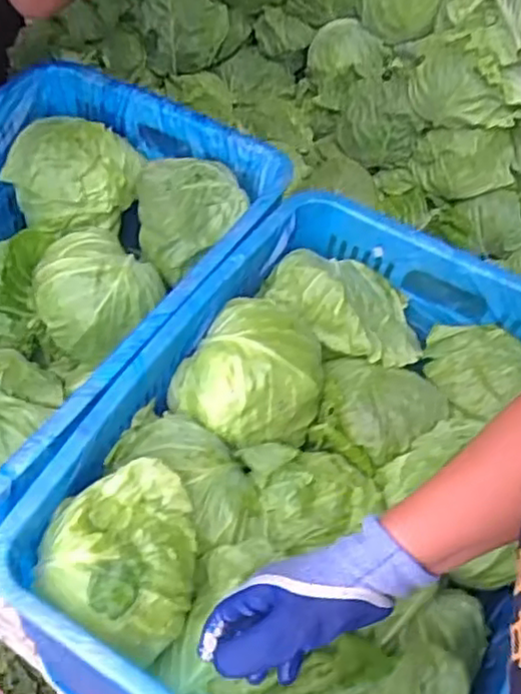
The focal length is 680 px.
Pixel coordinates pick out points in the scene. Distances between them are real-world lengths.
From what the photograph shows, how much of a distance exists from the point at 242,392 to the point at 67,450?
0.636 ft

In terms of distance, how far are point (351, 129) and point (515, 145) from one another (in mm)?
303

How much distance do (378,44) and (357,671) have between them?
134.4cm

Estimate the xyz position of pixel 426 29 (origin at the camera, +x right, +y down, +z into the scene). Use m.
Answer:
(0.304, -0.606, 1.500)

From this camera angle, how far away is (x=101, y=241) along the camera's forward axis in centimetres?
84.6

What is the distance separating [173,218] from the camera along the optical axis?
0.83m

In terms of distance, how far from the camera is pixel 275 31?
61.60 inches

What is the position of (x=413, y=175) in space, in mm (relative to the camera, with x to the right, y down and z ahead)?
(283, -322, 1459)

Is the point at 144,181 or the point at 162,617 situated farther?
the point at 144,181

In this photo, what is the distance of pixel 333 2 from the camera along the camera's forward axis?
1525 mm

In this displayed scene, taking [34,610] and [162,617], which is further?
[162,617]

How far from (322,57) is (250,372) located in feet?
3.56

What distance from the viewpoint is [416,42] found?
1.50m

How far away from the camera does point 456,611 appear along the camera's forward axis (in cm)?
60.7

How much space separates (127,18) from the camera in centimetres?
141.8

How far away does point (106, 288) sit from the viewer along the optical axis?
2.675 feet

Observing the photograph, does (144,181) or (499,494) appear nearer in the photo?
(499,494)

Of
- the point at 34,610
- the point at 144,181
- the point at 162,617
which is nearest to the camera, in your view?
the point at 34,610

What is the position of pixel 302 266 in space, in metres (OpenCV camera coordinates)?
(0.040, -0.086, 0.825)

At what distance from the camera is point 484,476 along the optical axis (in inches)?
17.73

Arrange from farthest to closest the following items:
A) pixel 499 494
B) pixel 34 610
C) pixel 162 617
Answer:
pixel 162 617, pixel 34 610, pixel 499 494

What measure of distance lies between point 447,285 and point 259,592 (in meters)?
0.50

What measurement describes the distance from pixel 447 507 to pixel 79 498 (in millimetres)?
323
